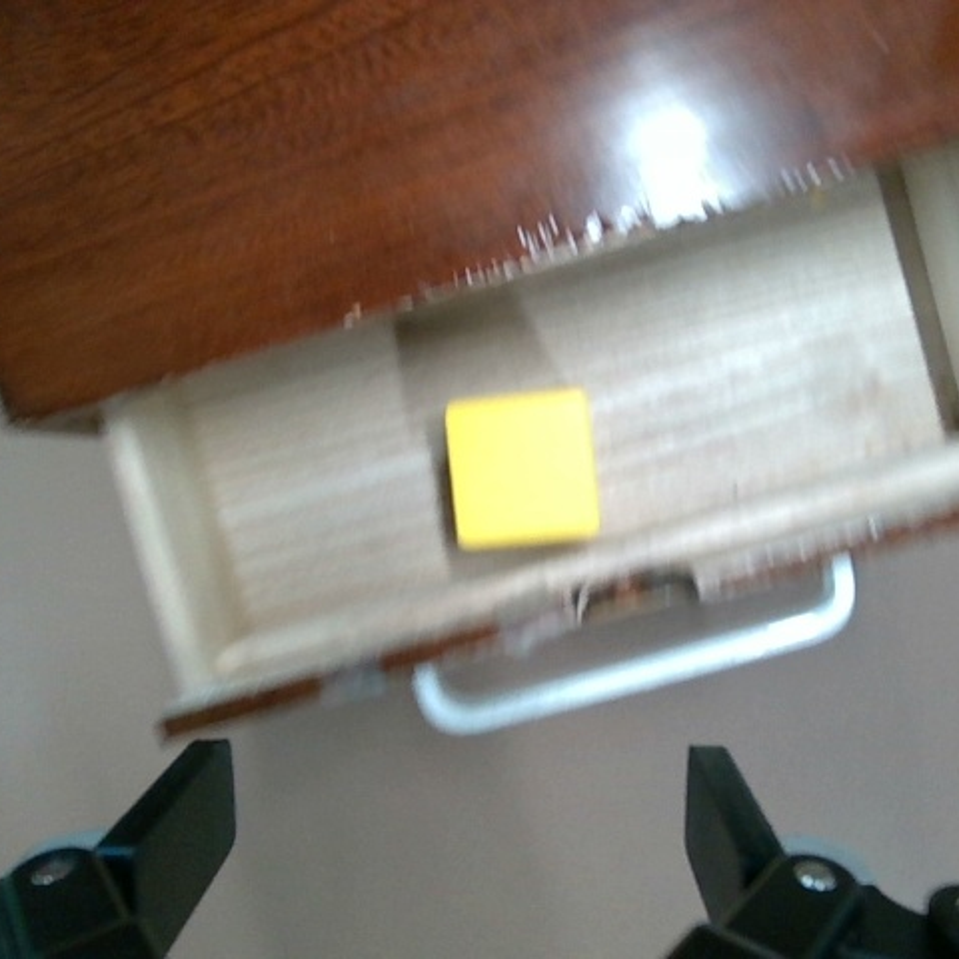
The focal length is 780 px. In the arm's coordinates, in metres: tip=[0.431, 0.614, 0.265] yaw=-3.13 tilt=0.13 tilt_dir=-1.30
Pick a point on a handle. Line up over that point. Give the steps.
Handle: pixel (458, 714)
Where the gripper would land: (512, 595)
Error right in the picture ≈ -0.015 m
Error up in the picture ≈ -0.025 m
Picture right, in the arm's axes = (cos(yaw), sin(yaw)) = (cos(-3.13), sin(-3.13)) = (-1.000, -0.012)
Picture up, in the arm's axes = (-sin(yaw), cos(yaw)) = (0.012, -1.000)
Move = error right * picture right + error up * picture up = -0.015 * (-1.000, -0.012) + (-0.025) * (0.012, -1.000) = (0.015, 0.025) m
New position = tip + move = (0.431, 0.614) + (0.015, 0.025) = (0.446, 0.639) m
Distance to move = sqrt(0.015^2 + 0.025^2) = 0.029 m
Lined up before moving (within 0.02 m)? 0.029 >= 0.02, so no
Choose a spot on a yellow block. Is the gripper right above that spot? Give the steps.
Yellow block: pixel (520, 448)
Where the gripper would land: (512, 595)
Error right in the picture ≈ 0.010 m
Error up in the picture ≈ 0.073 m
Picture right, in the arm's axes = (cos(yaw), sin(yaw)) = (cos(-3.13), sin(-3.13)) = (-1.000, -0.012)
Picture up, in the arm's axes = (-sin(yaw), cos(yaw)) = (0.012, -1.000)
Move = error right * picture right + error up * picture up = 0.010 * (-1.000, -0.012) + 0.073 * (0.012, -1.000) = (-0.009, -0.073) m
New position = tip + move = (0.431, 0.614) + (-0.009, -0.073) = (0.422, 0.541) m
Distance to move = sqrt((-0.009)^2 + (-0.073)^2) = 0.074 m
Lined up (within 0.02 m)? 0.074 >= 0.02, so no
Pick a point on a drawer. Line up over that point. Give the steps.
Drawer: pixel (822, 370)
Where the gripper would land: (512, 595)
Error right in the picture ≈ 0.130 m
Error up in the picture ≈ 0.105 m
Picture right, in the arm's axes = (cos(yaw), sin(yaw)) = (cos(-3.13), sin(-3.13)) = (-1.000, -0.012)
Picture up, in the arm's axes = (-sin(yaw), cos(yaw)) = (0.012, -1.000)
Move = error right * picture right + error up * picture up = 0.130 * (-1.000, -0.012) + 0.105 * (0.012, -1.000) = (-0.129, -0.107) m
New position = tip + move = (0.431, 0.614) + (-0.129, -0.107) = (0.302, 0.507) m
Distance to move = sqrt((-0.129)^2 + (-0.107)^2) = 0.168 m
Lined up before moving (within 0.02 m)? 0.168 >= 0.02, so no
